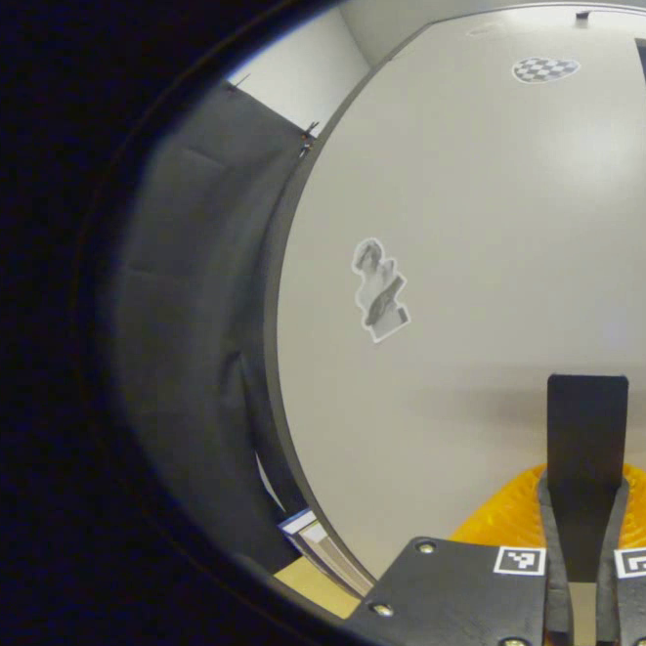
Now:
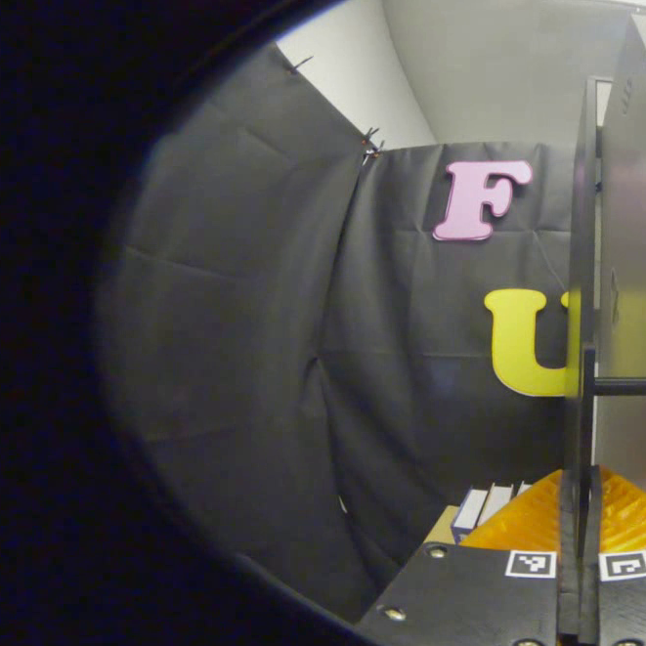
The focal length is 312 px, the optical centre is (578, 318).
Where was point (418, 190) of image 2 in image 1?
hidden
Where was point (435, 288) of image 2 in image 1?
hidden
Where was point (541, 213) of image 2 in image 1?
hidden
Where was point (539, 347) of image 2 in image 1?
hidden
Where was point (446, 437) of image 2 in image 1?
hidden
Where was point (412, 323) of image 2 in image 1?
hidden
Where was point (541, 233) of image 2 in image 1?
hidden
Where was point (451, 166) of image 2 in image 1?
hidden
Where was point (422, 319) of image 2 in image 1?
hidden
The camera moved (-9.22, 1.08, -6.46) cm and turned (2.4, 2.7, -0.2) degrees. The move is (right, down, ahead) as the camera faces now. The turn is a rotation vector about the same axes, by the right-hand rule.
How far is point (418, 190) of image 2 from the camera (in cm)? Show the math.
In image 1: hidden, so can't triangulate
Depth by eye ≈ 75.8 cm
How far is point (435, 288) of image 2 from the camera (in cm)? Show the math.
In image 1: hidden, so can't triangulate
Depth by eye ≈ 70.2 cm
